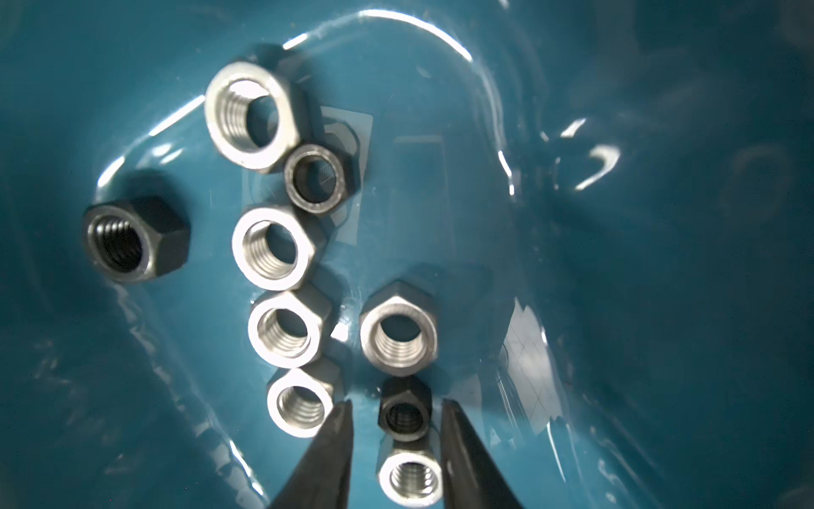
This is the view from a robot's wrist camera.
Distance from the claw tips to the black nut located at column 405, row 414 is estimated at 0.4 cm.
